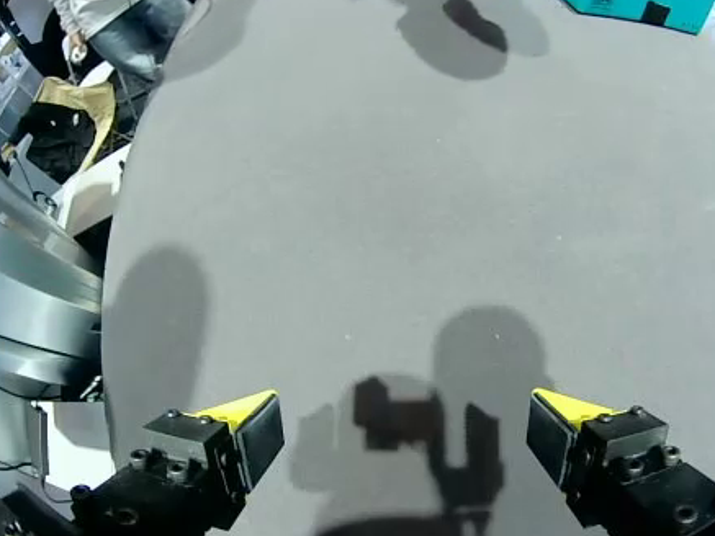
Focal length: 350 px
Distance of the surface at column 213, row 118 from the lens?
(A) 33.7 centimetres
(B) 61.5 centimetres
(A)

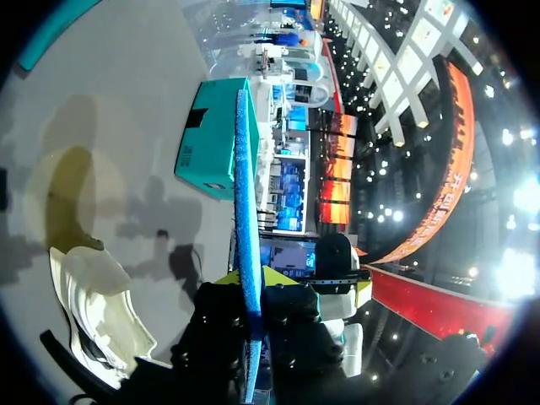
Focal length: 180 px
Distance of the surface at column 175, row 122 from the lens?
(A) 35.5 centimetres
(B) 10.4 centimetres
(C) 19.3 centimetres
(A)

